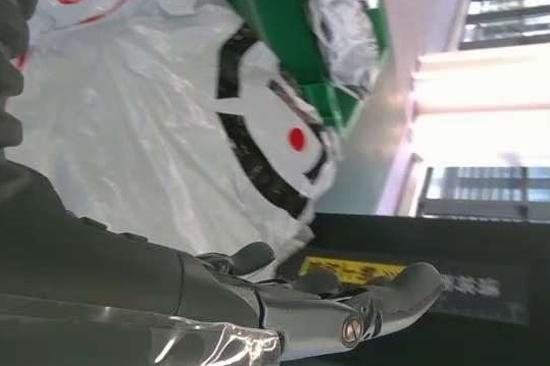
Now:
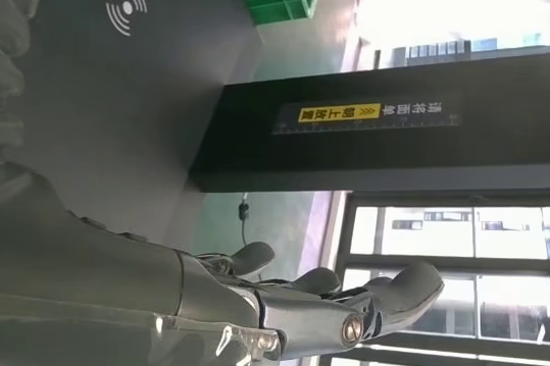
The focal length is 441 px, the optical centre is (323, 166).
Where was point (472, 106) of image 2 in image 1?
[546, 295]
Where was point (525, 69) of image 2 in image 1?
out of view
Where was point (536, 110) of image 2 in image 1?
out of view
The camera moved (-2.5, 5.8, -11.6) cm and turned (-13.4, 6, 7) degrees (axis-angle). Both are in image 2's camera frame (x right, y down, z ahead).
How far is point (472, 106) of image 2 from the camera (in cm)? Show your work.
In image 1: (546, 295)
Lens distortion: small
Corrected for the turn = (546, 295) rotated by (13.4, -6, -7) degrees = (492, 162)
Shift in y = 162 - 106 = 56 px
Pixels from centre = 162 - 166 = -4 px
Depth = (focal length * move down - pixels from centre * move ahead) / shift = (441 * 5.8 - (-4) * (-11.6)) / 56 = (2557.8 - 46.4) / 56 = 2511.4 / 56 = 44.8 cm
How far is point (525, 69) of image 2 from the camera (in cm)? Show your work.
In image 1: out of view, so can't triangulate
Estimated depth: about 44.7 cm
